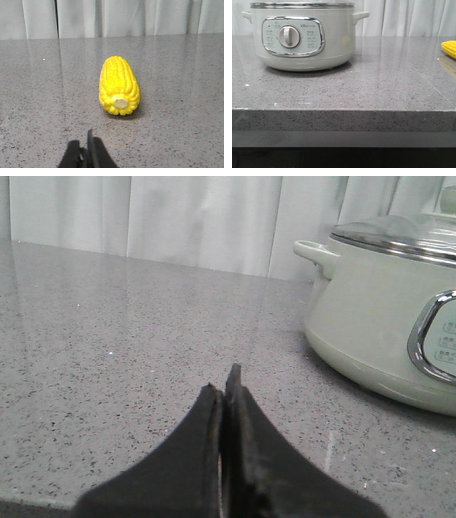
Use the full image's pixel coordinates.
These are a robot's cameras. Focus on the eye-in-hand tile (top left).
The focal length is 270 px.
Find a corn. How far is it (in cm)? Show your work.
Position in the image: (119, 84)
Edge pixels: (99, 85), (139, 85)
Span in pixels = 139 - 99 = 40 px
Real span ≈ 5.1 cm
Distance = focal length × real span / span in pixels = 270 × 5.1 / 40 = 34.4 cm
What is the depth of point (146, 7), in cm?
72.8
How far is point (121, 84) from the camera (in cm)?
32.9
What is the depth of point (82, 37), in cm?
76.5
